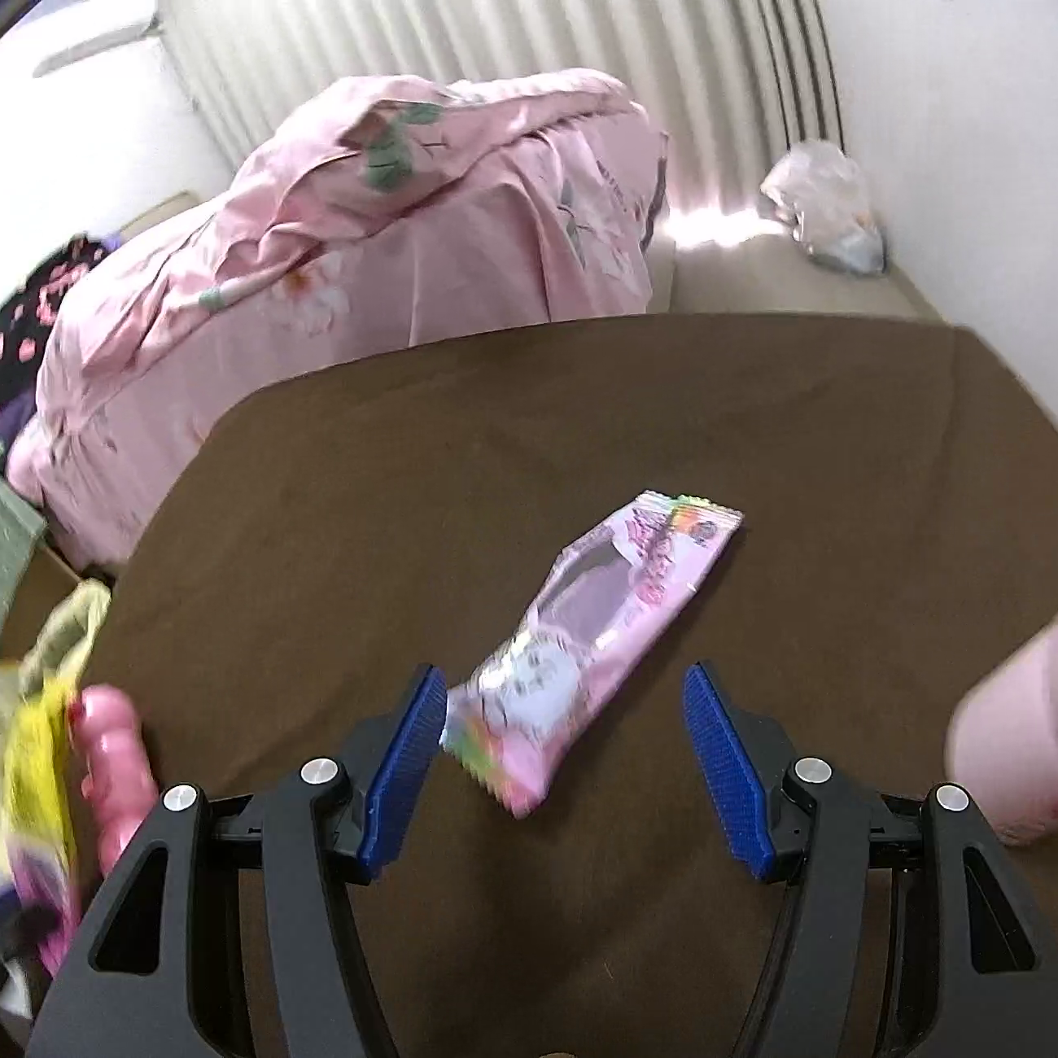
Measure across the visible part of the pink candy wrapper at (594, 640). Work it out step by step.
Physical size ≈ 3.3 cm
Endpoints: (536, 598), (632, 668)
Apparent size = √((632 - 536)² + (668 - 598)²) = 119 px
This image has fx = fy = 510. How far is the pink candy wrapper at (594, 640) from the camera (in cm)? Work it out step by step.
Depth = focal length × physical size / apparent size = 510 × 3.3 / 119 = 14.1 cm
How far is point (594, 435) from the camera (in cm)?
20.9
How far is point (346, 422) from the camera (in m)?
0.259
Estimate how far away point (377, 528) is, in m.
0.198
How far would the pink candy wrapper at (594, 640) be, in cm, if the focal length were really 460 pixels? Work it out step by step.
Depth = focal length × physical size / apparent size = 460 × 3.3 / 119 = 12.8 cm
